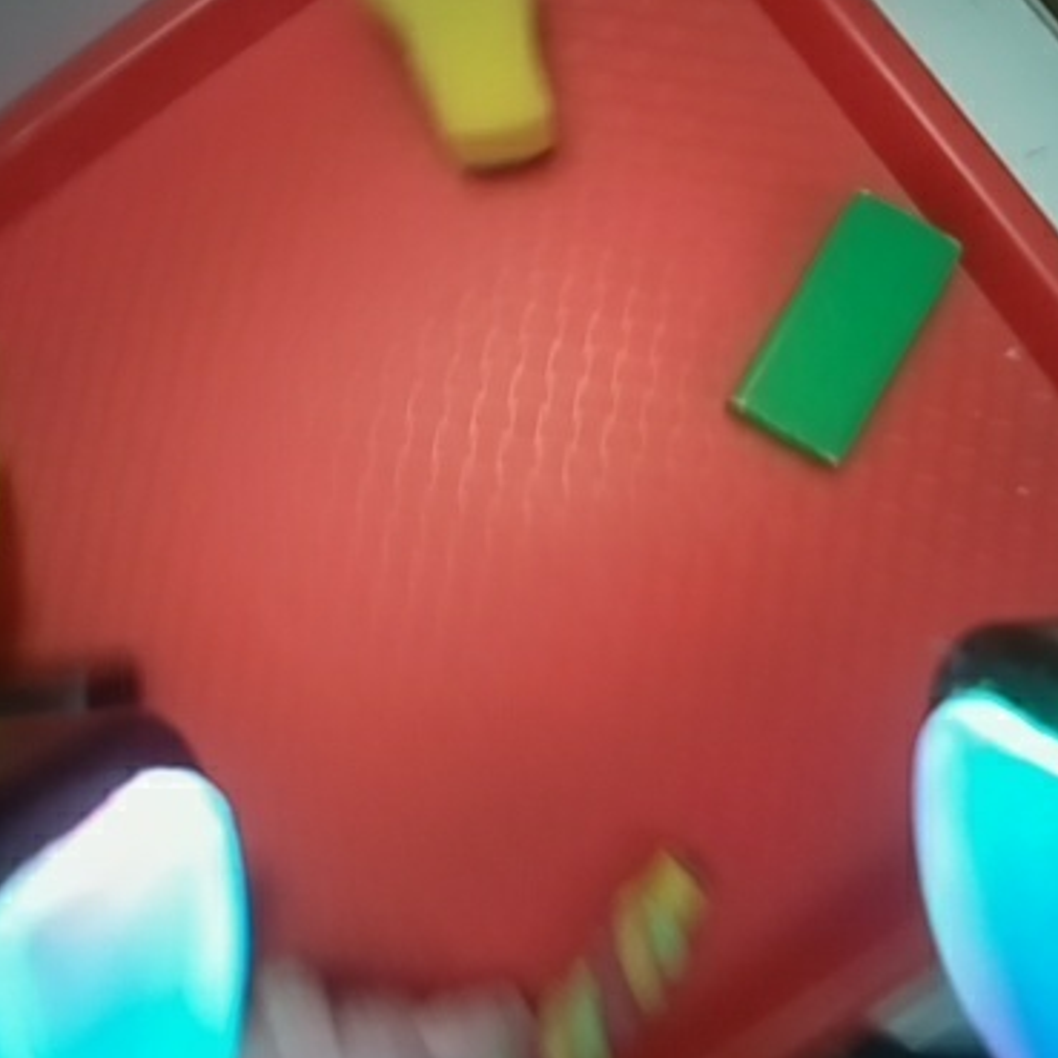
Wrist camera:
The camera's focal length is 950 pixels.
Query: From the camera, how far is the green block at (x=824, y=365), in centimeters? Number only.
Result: 22.5
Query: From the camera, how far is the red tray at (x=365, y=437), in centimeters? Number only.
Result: 24.2
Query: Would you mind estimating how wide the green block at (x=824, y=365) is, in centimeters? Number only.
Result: 2.9
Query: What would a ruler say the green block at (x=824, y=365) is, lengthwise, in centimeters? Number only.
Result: 6.3
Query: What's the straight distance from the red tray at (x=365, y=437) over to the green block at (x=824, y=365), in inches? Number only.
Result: 4.6
